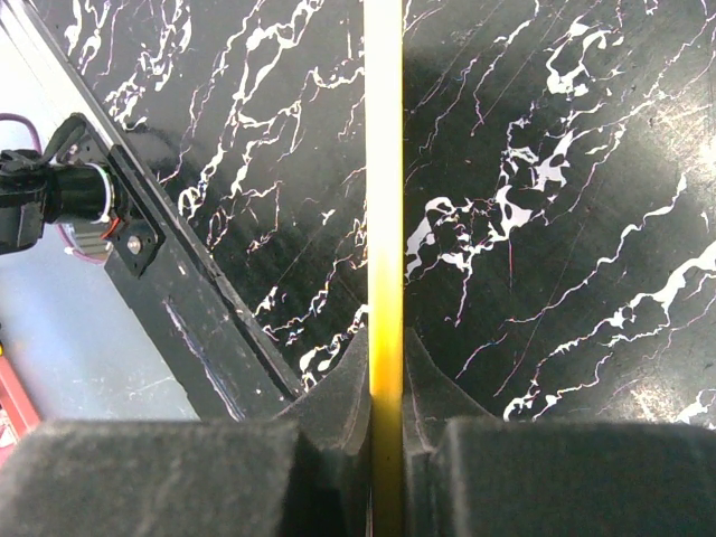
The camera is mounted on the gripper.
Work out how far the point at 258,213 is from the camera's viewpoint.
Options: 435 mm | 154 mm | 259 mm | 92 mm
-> 435 mm
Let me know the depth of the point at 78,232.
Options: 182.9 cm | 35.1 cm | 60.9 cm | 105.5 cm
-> 60.9 cm
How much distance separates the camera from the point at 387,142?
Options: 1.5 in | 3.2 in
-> 3.2 in
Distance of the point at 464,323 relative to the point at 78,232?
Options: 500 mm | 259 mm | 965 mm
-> 500 mm
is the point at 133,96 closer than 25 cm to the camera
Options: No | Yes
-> No
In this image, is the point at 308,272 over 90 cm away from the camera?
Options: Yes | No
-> No
